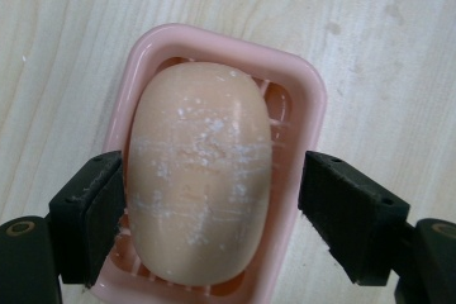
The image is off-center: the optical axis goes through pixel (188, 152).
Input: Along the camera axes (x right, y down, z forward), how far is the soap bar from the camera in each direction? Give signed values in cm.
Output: (0.3, 0.2, 8.4)
